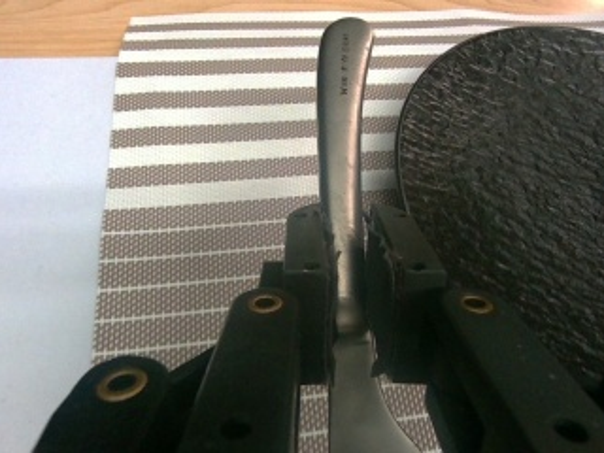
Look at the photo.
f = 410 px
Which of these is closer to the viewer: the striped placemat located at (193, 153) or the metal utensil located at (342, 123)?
metal utensil
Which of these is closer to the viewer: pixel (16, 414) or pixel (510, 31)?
pixel (16, 414)
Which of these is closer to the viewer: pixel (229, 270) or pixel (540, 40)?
pixel (229, 270)
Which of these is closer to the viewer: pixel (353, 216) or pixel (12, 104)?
pixel (353, 216)
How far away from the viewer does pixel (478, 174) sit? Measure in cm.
19.4
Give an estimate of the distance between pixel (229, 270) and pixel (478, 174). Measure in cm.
12.4
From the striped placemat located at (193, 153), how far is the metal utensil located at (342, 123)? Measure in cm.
11.2
